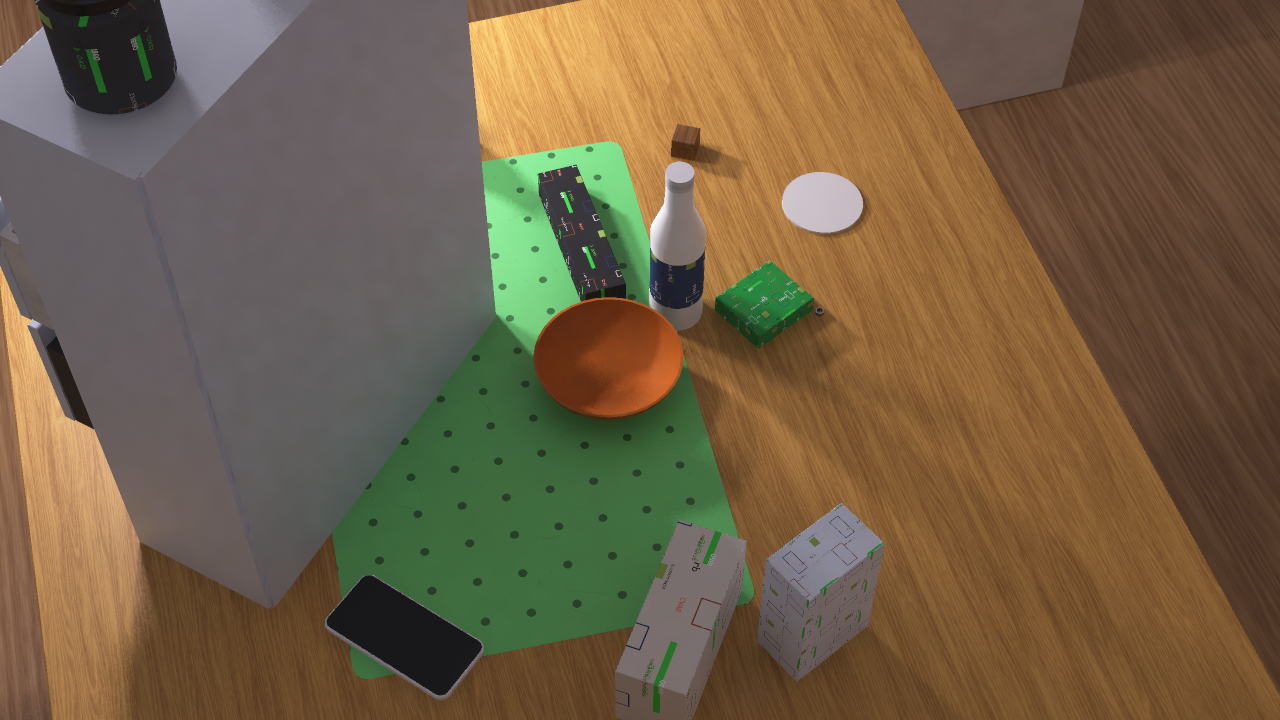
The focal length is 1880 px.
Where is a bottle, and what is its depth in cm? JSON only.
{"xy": [678, 251], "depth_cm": 200.8}
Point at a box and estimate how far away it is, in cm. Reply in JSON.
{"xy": [680, 625], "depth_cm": 178.4}
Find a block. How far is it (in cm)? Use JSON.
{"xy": [685, 142], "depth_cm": 225.4}
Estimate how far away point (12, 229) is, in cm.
161.9
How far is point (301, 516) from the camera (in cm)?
187.5
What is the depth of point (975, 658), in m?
1.87
